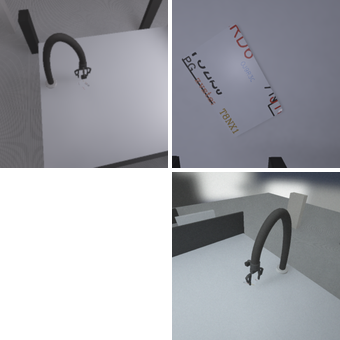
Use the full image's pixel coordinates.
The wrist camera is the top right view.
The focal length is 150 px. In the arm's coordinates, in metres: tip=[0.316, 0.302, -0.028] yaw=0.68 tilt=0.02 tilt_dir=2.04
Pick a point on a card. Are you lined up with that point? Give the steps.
Card: at (232, 81)
Where the gripper would land: (228, 134)
Offset right in the image ~ 0.004 m
Offset up in the image ~ 0.052 m
Image right, in the arm's axes = (cos(yaw), sin(yaw)) = (cos(0.68), sin(0.68)) = (0.778, 0.629)
Image up, in the arm's axes = (-sin(yaw), cos(yaw)) = (-0.629, 0.778)
Move = offset right * image right + offset up * image up = 0.004 * (0.778, 0.629) + 0.052 * (-0.629, 0.778) = (-0.030, 0.043) m
New position = tip + move = (0.316, 0.302) + (-0.030, 0.043) = (0.286, 0.345) m
Length of the move = sqrt((-0.030)**2 + 0.043**2) = 0.052 m
Lined up (within 0.02 m)? 0.052 >= 0.02, so no
